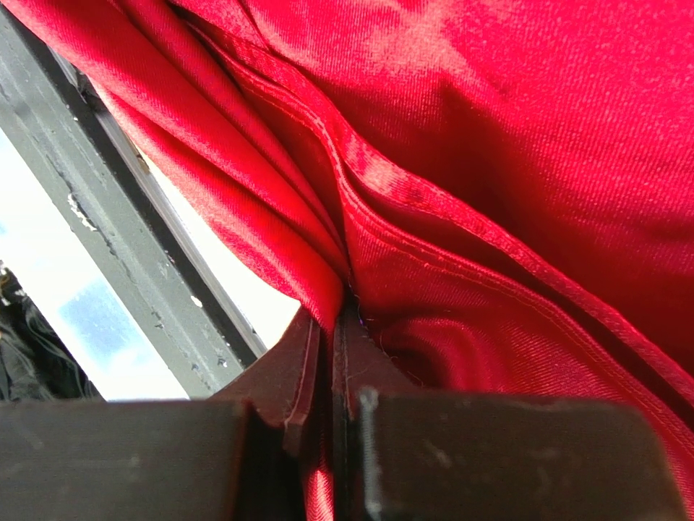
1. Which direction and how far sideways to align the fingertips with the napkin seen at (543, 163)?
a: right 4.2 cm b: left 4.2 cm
a
